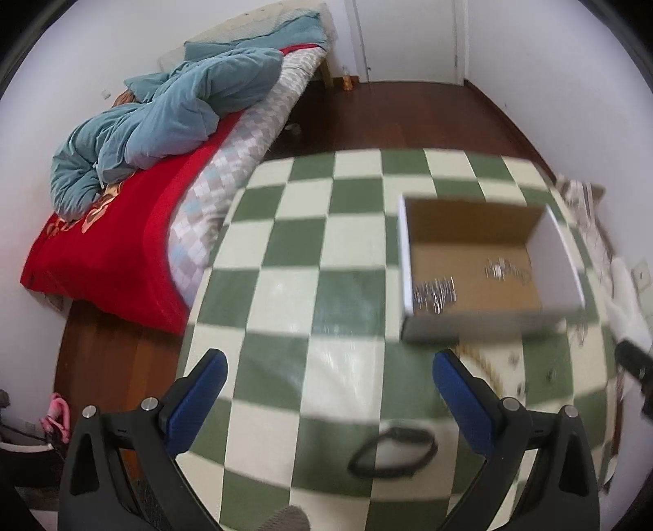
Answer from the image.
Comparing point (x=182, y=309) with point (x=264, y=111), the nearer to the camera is point (x=182, y=309).
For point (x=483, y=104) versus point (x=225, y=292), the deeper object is point (x=483, y=104).
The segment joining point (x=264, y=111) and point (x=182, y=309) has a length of 0.566 m.
